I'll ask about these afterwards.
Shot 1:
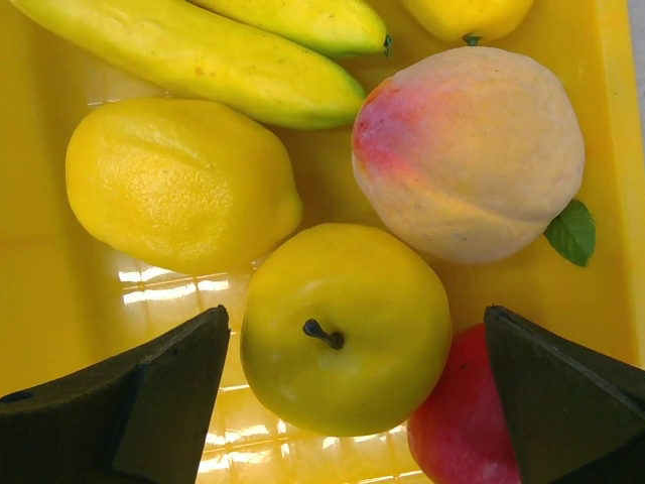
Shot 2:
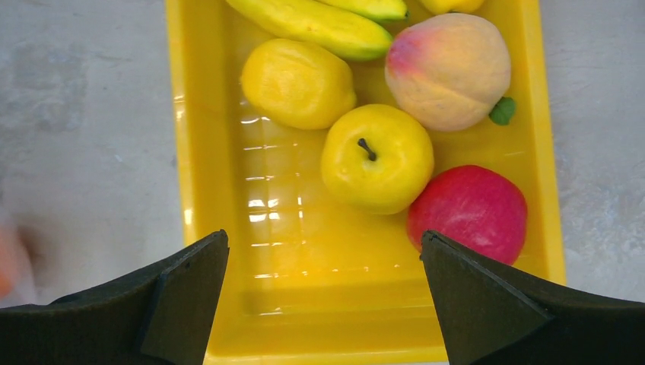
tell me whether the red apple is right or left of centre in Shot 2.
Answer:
Right
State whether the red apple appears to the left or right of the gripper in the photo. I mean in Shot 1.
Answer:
Right
